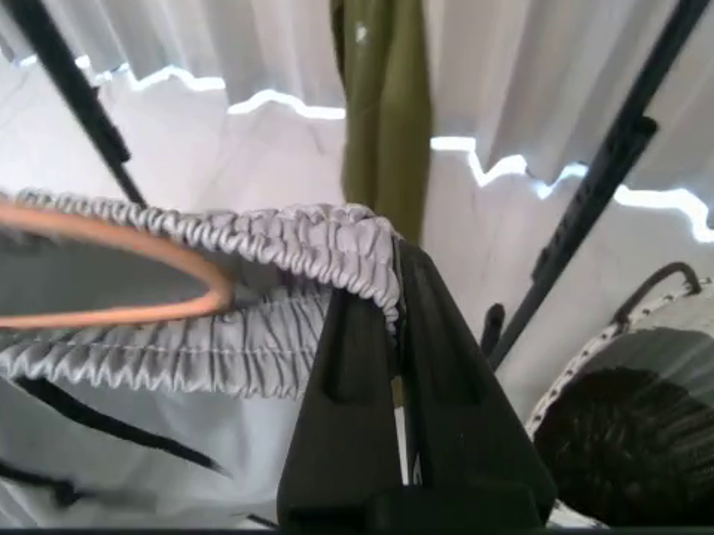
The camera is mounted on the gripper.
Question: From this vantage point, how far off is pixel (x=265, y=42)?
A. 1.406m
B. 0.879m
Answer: A.

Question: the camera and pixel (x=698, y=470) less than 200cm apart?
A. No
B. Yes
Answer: B.

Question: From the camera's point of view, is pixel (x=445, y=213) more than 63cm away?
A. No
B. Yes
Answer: B.

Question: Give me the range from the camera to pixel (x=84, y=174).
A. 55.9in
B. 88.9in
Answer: A.

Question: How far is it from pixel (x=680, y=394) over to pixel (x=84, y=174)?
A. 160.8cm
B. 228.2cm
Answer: A.

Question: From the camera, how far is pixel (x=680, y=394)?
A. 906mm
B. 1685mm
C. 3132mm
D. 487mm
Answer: A.

